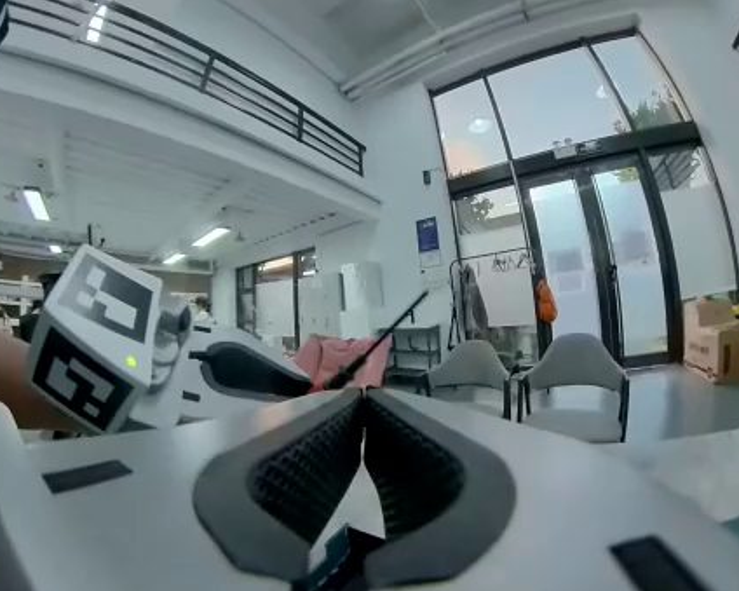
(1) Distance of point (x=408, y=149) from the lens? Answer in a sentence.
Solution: The camera sees point (x=408, y=149) at a depth of 11.3 ft.
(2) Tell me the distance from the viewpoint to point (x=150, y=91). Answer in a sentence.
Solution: By my estimate, point (x=150, y=91) is 4.2 ft from the camera.
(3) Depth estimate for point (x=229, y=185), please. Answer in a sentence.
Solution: Point (x=229, y=185) appears at a camera distance of 8.9 ft.
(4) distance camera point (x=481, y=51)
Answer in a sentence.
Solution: From the lens, point (x=481, y=51) is about 8.7 ft away.
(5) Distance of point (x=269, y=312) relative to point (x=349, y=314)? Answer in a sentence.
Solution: Measured point to point, point (x=349, y=314) and point (x=269, y=312) are 8.4 ft apart.
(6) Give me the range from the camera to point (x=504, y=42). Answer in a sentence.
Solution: Relative to the camera, point (x=504, y=42) sits at a depth of 8.1 ft.
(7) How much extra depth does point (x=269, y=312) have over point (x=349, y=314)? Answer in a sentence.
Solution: The additional distance from the camera to point (x=269, y=312), beyond point (x=349, y=314), is 5.9 ft.
